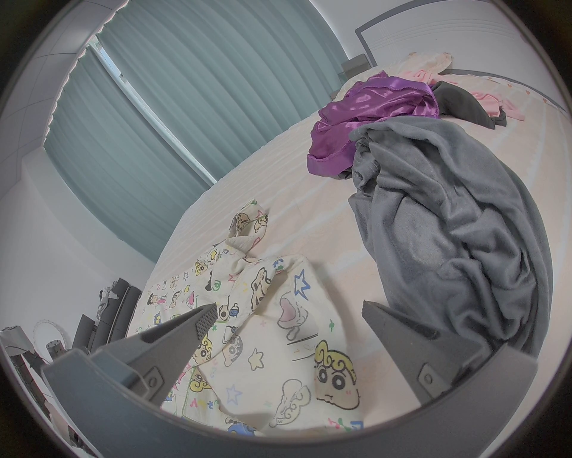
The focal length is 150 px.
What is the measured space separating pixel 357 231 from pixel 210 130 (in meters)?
1.478

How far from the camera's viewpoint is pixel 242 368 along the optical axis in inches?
4.64

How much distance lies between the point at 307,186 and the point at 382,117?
16.3cm

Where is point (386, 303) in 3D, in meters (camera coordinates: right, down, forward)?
(0.077, 0.057, 0.097)

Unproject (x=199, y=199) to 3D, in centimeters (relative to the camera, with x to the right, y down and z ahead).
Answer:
(-63.3, -21.5, 103.5)

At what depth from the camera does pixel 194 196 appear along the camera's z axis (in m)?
1.436

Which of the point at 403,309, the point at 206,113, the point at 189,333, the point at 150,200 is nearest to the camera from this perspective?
the point at 189,333

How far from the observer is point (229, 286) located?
0.686ft

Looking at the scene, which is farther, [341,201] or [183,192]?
[183,192]

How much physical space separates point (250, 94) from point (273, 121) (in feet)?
1.027

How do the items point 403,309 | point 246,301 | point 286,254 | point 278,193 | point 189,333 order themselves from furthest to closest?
point 278,193 → point 286,254 → point 246,301 → point 403,309 → point 189,333

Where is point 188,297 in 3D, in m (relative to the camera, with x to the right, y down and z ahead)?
(-0.190, 0.134, 0.256)

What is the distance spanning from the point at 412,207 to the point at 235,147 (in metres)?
1.464

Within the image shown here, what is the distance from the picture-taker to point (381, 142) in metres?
0.114

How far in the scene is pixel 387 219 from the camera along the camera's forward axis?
11.4 cm

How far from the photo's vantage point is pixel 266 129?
1.221 m

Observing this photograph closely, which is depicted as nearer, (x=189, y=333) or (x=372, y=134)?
(x=189, y=333)

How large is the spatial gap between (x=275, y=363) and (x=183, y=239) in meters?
0.642

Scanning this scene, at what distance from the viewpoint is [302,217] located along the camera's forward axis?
222 mm

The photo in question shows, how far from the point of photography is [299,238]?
0.645ft

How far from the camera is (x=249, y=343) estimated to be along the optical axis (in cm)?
13.5

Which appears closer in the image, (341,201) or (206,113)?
(341,201)

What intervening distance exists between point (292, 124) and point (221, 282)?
145.6 centimetres
